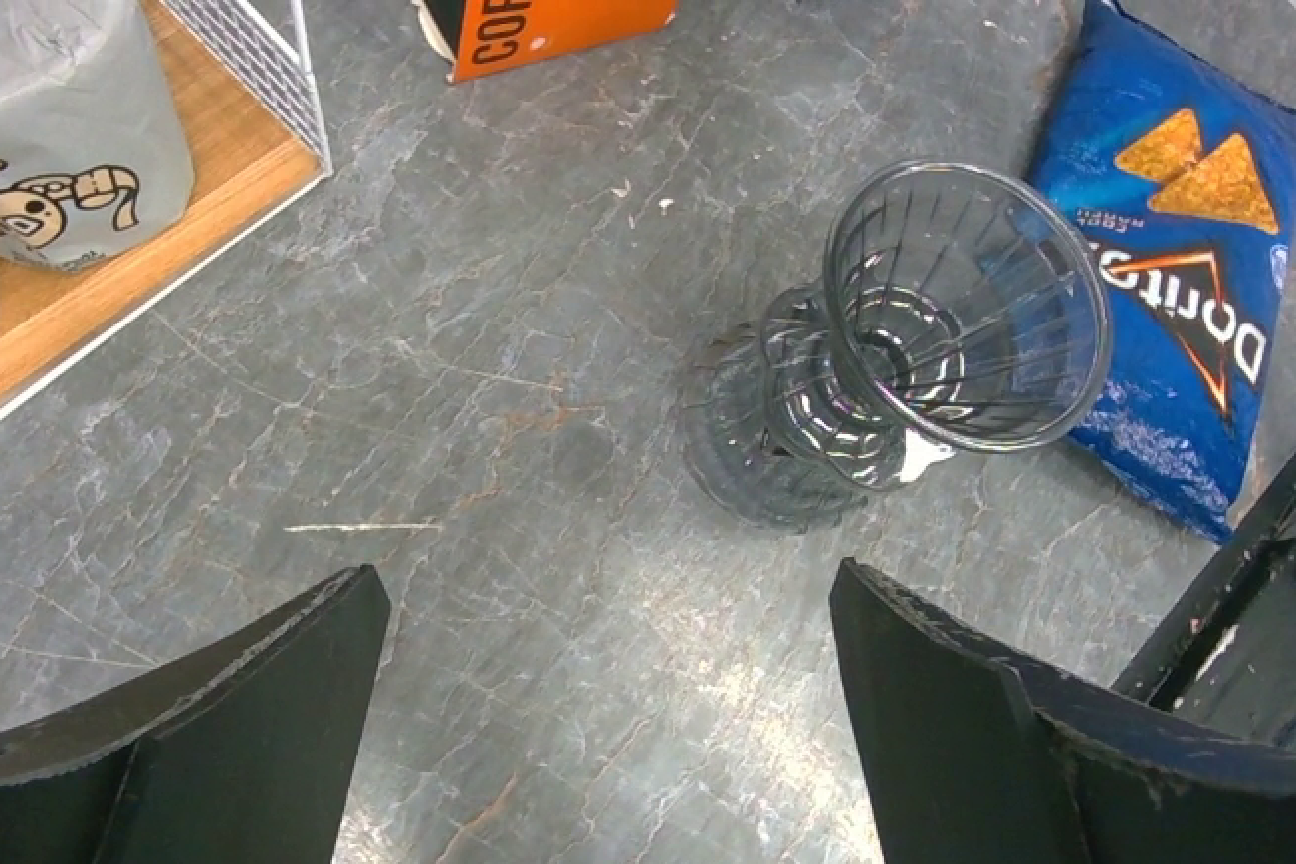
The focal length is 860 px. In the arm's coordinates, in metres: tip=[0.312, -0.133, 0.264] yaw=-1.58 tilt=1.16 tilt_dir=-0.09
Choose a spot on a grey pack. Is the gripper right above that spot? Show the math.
Grey pack: pixel (2, 90)
Spot straight below the gripper: (509, 668)
Error right in the image: about -0.179 m
Error up in the image: about 0.174 m
Image right, in the arm's axes = (cos(yaw), sin(yaw)) = (cos(-1.58), sin(-1.58)) = (-0.009, -1.000)
Image up, in the arm's axes = (-sin(yaw), cos(yaw)) = (1.000, -0.009)
Move = error right * image right + error up * image up = -0.179 * (-0.009, -1.000) + 0.174 * (1.000, -0.009) = (0.176, 0.177) m
New position = tip + move = (0.312, -0.133) + (0.176, 0.177) = (0.488, 0.044) m
Length of the move = sqrt(0.176^2 + 0.177^2) = 0.250 m
Lined up (within 0.02 m)? 0.250 >= 0.02, so no
